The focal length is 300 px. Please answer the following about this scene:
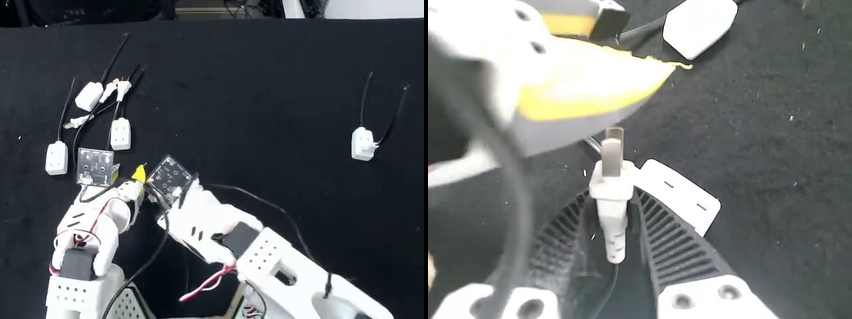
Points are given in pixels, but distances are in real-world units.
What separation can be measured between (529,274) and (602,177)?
0.041 metres

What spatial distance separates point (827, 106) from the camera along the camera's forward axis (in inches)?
8.10

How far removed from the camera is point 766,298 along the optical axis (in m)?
0.165

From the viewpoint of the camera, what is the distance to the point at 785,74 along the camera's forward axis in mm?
212

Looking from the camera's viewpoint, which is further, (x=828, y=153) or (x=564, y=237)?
(x=828, y=153)

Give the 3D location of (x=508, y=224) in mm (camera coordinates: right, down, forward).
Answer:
(-73, 40, 174)

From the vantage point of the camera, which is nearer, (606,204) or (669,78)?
(606,204)

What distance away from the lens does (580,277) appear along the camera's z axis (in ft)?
0.292

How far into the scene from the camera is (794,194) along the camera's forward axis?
0.185 meters

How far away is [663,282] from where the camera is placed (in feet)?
0.262

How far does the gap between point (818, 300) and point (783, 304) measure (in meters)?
0.019

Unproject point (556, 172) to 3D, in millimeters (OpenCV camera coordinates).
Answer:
(-49, 11, 183)

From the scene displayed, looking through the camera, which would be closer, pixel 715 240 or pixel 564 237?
pixel 564 237

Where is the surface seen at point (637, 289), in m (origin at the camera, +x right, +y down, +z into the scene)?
(0.001, 0.073, 0.164)

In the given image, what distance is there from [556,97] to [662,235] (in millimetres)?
58

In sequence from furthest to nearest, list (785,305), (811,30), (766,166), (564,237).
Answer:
(811,30) > (766,166) > (785,305) > (564,237)

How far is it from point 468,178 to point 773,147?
19.0cm

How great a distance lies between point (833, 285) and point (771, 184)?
0.209 feet

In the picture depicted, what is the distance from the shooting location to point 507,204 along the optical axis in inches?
6.98

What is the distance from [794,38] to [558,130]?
0.223 m

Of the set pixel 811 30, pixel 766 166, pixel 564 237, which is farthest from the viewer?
pixel 811 30

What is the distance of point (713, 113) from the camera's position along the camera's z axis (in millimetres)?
200

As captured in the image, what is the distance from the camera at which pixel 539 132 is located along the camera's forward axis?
0.060m
